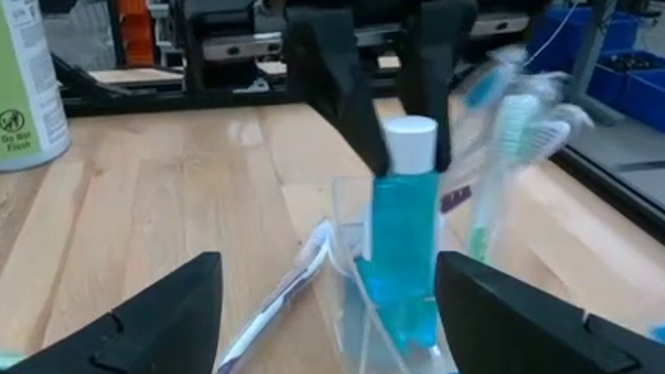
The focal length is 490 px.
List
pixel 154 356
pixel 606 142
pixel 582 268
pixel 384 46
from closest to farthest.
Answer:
pixel 154 356, pixel 384 46, pixel 582 268, pixel 606 142

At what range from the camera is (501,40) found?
0.918 ft

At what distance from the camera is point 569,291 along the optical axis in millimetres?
382

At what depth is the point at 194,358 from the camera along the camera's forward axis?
81 mm

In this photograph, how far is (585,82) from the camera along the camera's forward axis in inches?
114.34

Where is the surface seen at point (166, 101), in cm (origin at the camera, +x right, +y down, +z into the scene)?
(-21.7, -11.2, 62.2)

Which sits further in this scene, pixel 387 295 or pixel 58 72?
pixel 58 72

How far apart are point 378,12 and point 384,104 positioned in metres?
0.427

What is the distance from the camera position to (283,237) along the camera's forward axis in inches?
16.35

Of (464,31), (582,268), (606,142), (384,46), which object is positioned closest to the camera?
(464,31)

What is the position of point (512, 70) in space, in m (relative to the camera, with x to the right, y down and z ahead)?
(0.094, -0.062, 0.273)

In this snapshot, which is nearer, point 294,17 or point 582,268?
point 294,17

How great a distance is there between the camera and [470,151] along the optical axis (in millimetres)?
279

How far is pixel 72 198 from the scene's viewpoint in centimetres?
44.6

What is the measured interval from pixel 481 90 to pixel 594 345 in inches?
8.79

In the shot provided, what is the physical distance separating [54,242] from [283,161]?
0.239 m

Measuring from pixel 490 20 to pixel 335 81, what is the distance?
97 millimetres

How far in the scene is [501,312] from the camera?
3.24 inches

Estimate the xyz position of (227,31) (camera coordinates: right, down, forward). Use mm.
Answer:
(-54, -80, 248)

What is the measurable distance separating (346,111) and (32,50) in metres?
0.368

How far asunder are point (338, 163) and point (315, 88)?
0.933 feet

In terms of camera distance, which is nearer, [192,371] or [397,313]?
[192,371]

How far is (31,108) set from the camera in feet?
1.478
